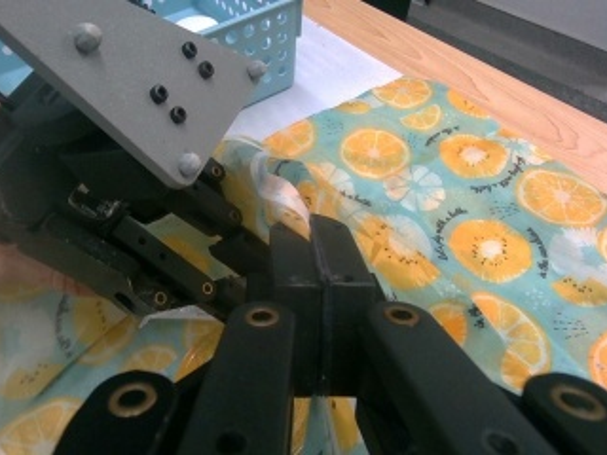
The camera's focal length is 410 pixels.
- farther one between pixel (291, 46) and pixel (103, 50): Pixel (291, 46)
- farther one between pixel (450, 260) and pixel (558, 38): Pixel (558, 38)
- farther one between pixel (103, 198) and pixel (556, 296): Pixel (556, 296)
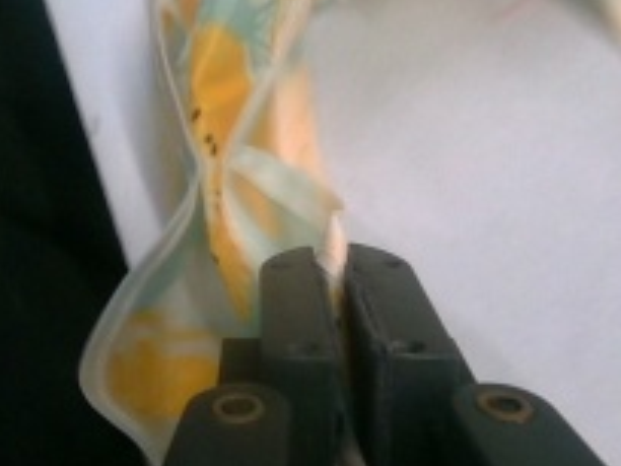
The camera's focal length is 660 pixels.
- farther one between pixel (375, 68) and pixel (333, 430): Pixel (375, 68)
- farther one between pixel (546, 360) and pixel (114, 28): Pixel (114, 28)
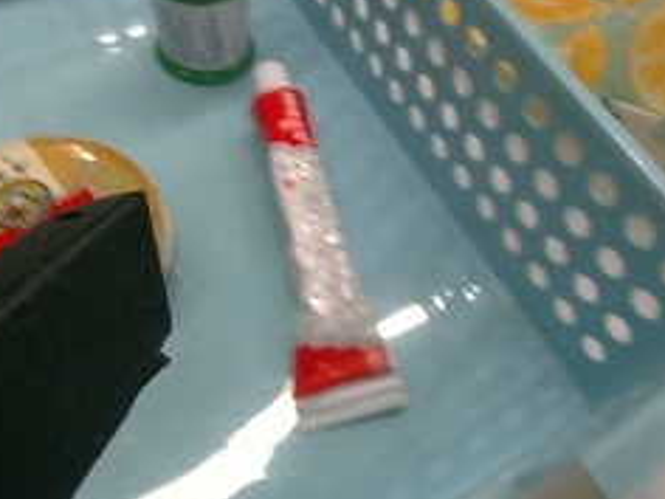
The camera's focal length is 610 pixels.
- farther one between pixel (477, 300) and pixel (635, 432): Pixel (477, 300)
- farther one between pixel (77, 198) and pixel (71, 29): Pixel (71, 29)
